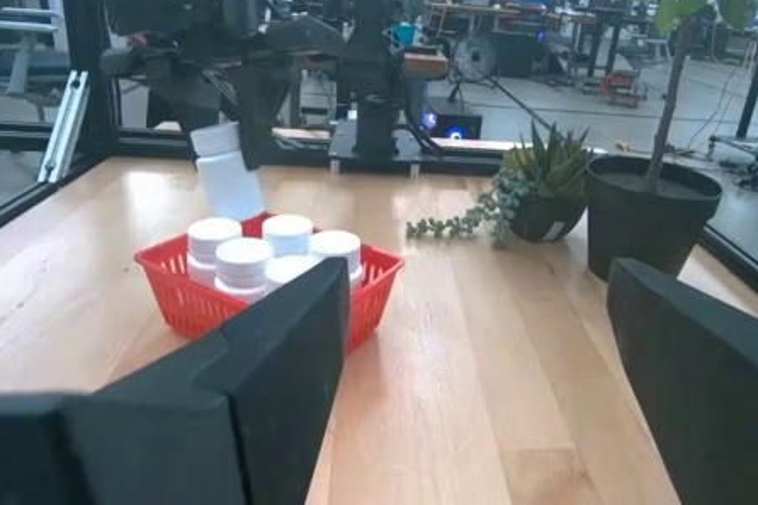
[request] Would a finger opening of 2 centimetres be too small for the bottle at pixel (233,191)?
[reply] yes
[request] camera frame: the location of the red basket at pixel (196,306) relative to the bottle at pixel (233,191), as left/right, up/down, forward/back distances?
[reply] 0.7 centimetres to the left / 7.5 centimetres down / 4.7 centimetres back
